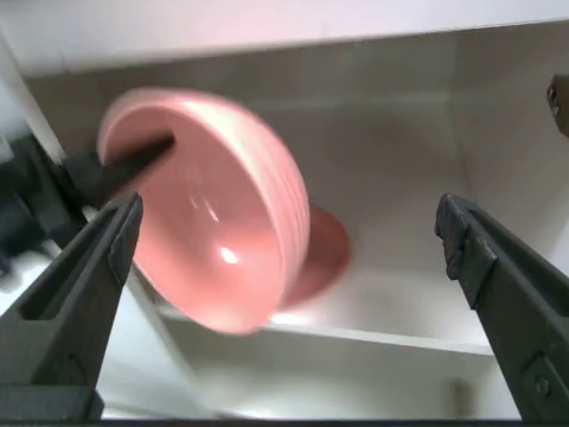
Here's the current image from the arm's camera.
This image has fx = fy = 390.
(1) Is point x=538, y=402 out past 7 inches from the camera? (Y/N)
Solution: N
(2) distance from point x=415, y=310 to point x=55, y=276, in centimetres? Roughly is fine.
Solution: 37
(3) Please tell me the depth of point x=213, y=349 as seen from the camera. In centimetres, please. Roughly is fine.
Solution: 69
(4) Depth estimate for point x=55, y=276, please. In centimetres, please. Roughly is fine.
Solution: 9
